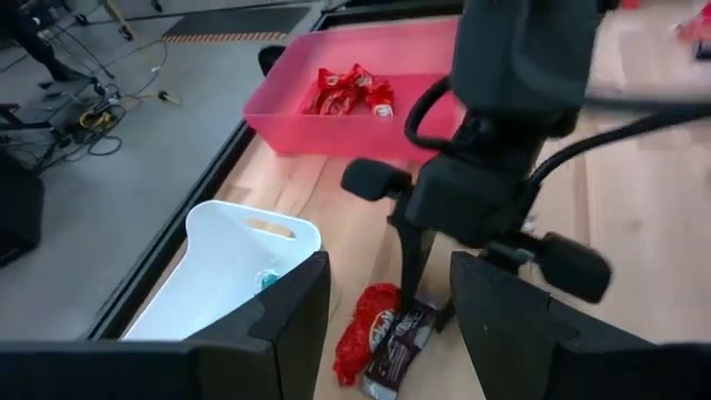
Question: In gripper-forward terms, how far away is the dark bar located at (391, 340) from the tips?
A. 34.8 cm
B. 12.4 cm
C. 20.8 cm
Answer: B.

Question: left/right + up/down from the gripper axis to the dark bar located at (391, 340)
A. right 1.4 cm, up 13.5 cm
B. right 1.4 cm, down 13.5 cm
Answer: B.

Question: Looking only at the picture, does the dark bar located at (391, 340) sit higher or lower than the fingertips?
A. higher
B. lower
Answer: B.

